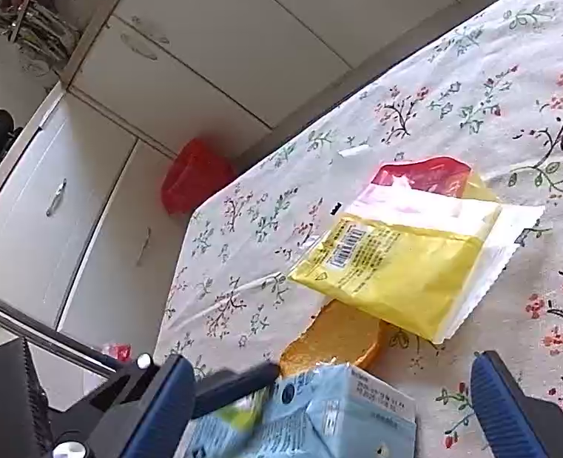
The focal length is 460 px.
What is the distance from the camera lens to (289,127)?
4.853 ft

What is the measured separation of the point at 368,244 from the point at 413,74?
6.22 inches

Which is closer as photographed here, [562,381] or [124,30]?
[562,381]

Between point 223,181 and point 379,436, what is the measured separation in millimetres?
1373

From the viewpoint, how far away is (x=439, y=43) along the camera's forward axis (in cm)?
31.5

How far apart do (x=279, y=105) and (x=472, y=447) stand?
136.3 centimetres

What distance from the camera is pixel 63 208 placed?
1317mm

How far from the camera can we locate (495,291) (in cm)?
18.4

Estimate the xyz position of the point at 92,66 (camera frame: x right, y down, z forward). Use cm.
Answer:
(-64.4, -54.4, 137.4)

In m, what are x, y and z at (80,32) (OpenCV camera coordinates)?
(-0.873, -0.830, 1.676)

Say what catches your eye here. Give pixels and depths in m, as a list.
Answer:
- carton (334,439): 0.155 m
- red bin (193,174): 1.440 m

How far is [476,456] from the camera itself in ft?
0.49

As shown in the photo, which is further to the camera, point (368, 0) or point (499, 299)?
point (368, 0)

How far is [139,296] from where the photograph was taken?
1385 millimetres

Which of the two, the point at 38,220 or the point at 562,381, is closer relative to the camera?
the point at 562,381

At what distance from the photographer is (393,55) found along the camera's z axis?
1.17 m

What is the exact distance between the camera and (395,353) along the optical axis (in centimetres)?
21.2

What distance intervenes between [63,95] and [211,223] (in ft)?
4.18
